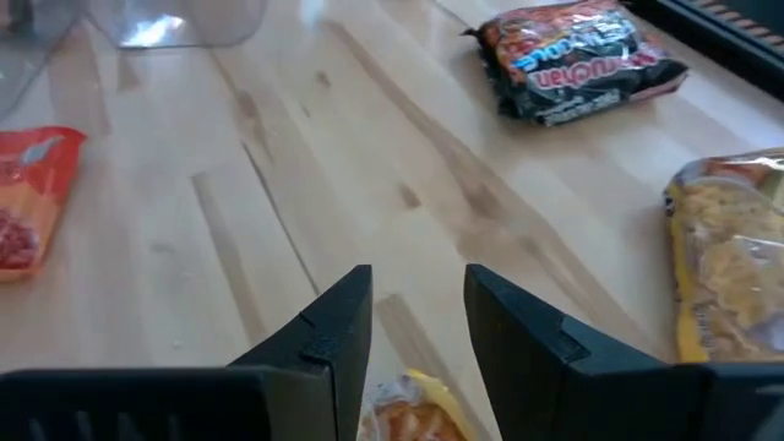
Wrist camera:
If the orange Maruchan noodle packet seen at (39,151) stays put, which way does the dark packet seen at (572,61) go to reach it, right or left?
a. left b. right
a. left

Locate the orange Maruchan noodle packet seen at (39,151) first; is the yellow packet seen at (725,190) on its left or right side in the image?
a. right b. left
a. right

In the image, is the yellow packet seen at (725,190) up or down from the dark packet seen at (572,61)?
a. up b. down
b. down

Would the gripper fingertips undershoot the orange Maruchan noodle packet seen at (39,151) given a forward move of 0.1 m?
a. No b. Yes
b. Yes

So if the arm pushes the gripper 0.2 m forward, do the fingertips end up past the yellow packet seen at (725,190) or not?
a. Yes b. No
a. Yes

